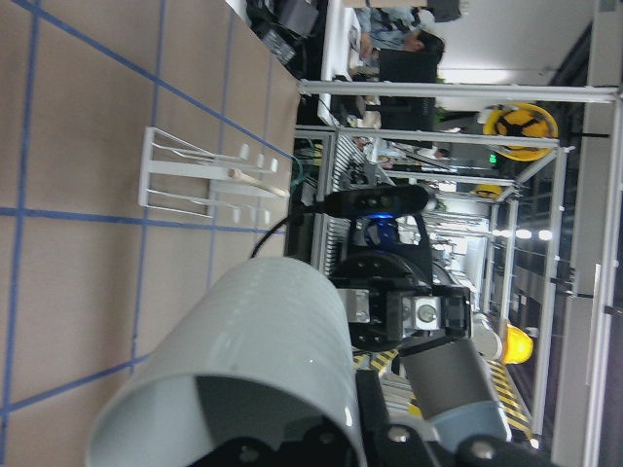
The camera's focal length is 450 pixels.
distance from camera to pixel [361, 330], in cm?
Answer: 28.9 centimeters
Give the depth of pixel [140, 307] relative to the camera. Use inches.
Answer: 30.7 inches
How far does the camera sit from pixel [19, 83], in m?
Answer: 0.518 meters
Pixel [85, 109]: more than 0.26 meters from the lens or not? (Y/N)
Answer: Y
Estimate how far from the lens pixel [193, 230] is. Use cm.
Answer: 91.7 centimeters
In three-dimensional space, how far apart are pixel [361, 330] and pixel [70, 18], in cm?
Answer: 56.0 centimeters
